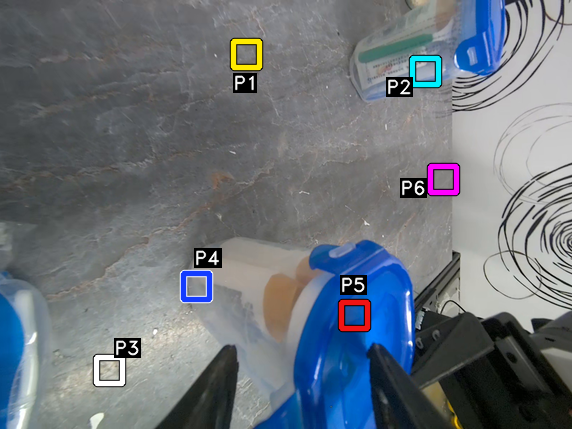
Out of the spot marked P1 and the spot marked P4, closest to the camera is the spot marked P4.
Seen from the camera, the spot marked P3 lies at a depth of 0.165 meters.
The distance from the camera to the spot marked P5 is 0.092 meters.
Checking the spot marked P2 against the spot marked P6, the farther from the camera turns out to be the spot marked P6.
